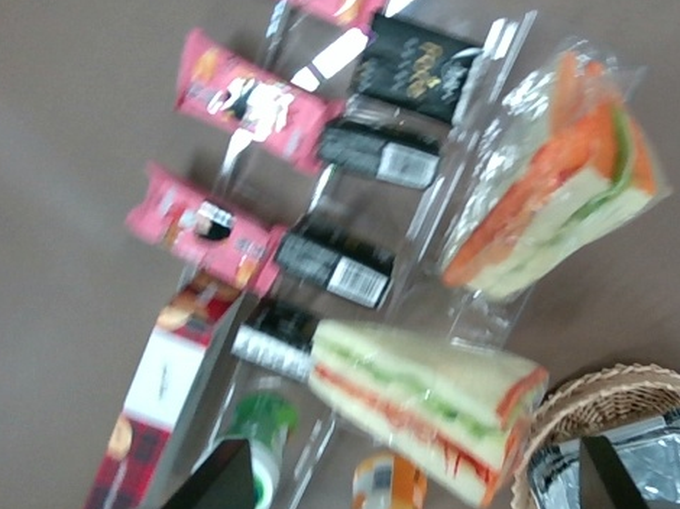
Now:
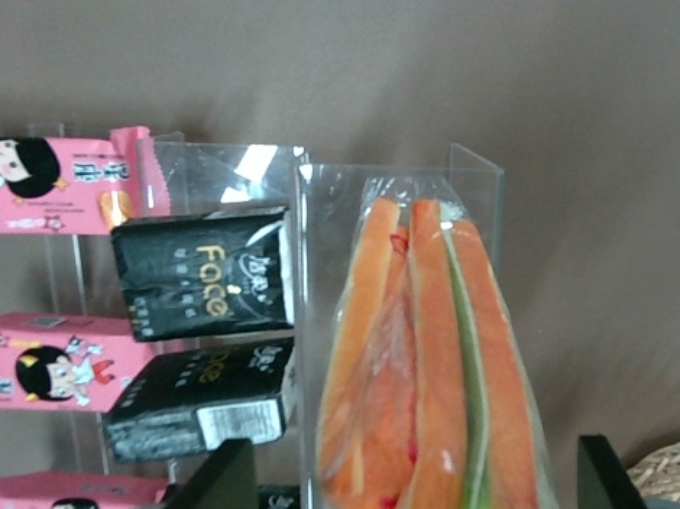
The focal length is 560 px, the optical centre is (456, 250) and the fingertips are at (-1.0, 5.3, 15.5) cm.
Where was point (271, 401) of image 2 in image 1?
[432, 160]
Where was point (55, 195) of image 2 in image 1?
out of view
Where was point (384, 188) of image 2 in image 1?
[575, 44]
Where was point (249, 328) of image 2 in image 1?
[427, 113]
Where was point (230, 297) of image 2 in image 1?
[426, 87]
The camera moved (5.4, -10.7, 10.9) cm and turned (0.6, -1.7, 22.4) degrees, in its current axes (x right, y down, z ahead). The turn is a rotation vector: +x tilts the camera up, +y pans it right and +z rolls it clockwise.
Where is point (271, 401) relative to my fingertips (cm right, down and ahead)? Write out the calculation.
Match in image 1: (432, 160)
Lens distortion: small
Corrected for the turn = (432, 160) rotated by (-0.6, 1.7, -22.4) degrees = (417, 179)
Shift in y = 179 - 401 = -222 px
Pixels from centre = 179 - 250 = -71 px
Depth = (focal length * move down - pixels from centre * move ahead) / shift = (560 * (-10.7) - (-71) * 10.9) / (-222) = (-5992 - (-773.9)) / (-222) = -5218.1 / (-222) = 23.5 cm
Right of the camera = (x - centre x) * depth / focal length = (271 - 456) * 23.5 / 560 = -7.8 cm
Down from the camera = (y - centre y) * depth / focal length = (401 - 250) * 23.5 / 560 = 6.3 cm
Offset = (right, down, depth) - fingertips = (-7.8, 6.3, 23.5) - (-1.0, 5.3, 15.5) = (-6.8, 1.0, 8.0) cm
Would the fingertips close on that exact spot? no
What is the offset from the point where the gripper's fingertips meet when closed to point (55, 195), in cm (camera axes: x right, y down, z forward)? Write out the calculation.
Match in image 1: out of view, so can't triangulate
Depth ~ 27.8 cm
Right of the camera ~ -20.2 cm
Down from the camera ~ -2.8 cm
Offset = (right, down, depth) - fingertips = (-20.2, -2.8, 27.8) - (-1.0, 5.3, 15.5) = (-19.2, -8.1, 12.3) cm
Would the fingertips close on that exact spot? no
